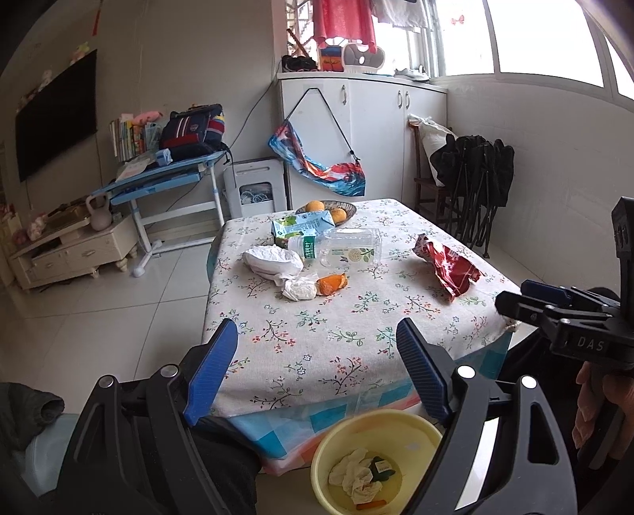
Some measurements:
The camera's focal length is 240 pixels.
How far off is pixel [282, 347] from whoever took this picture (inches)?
about 10.9 inches
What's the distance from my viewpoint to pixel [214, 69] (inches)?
about 45.1 inches
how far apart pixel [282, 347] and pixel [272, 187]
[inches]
about 50.6 inches
